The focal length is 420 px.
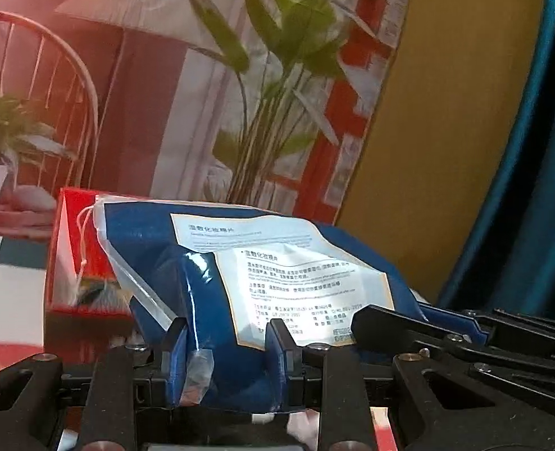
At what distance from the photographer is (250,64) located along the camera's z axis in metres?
0.675

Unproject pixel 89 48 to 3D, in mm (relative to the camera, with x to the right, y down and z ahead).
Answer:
(-282, -277, 559)

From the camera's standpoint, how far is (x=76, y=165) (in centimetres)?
63.3

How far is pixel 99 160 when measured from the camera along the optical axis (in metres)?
0.648

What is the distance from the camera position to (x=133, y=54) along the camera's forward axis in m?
0.593

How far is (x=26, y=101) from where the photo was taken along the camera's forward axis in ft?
1.813

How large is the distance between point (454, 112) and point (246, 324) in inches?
30.34

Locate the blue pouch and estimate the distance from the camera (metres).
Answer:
(268, 277), 0.164 metres

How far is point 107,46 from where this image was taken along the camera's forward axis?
22.41 inches

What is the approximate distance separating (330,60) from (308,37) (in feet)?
0.204

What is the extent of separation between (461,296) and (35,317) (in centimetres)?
78.2

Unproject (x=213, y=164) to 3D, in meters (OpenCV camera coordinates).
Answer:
(-0.112, -0.108, 0.734)

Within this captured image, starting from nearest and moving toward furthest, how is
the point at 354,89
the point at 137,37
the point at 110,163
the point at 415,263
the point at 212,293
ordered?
the point at 212,293 < the point at 137,37 < the point at 110,163 < the point at 354,89 < the point at 415,263

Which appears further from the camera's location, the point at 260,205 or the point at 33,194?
the point at 260,205

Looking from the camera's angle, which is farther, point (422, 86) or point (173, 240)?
point (422, 86)

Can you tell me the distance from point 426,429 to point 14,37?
0.687 metres

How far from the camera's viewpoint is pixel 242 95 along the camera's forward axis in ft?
2.282

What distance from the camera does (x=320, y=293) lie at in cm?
17.0
